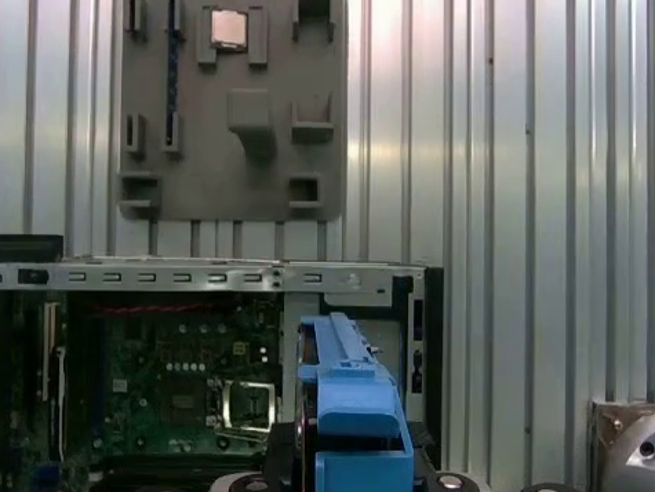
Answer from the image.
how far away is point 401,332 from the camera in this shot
around 36.1cm
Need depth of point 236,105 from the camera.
around 37.1cm
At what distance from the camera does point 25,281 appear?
around 33.6cm
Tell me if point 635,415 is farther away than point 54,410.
yep
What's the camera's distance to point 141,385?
around 49.1cm
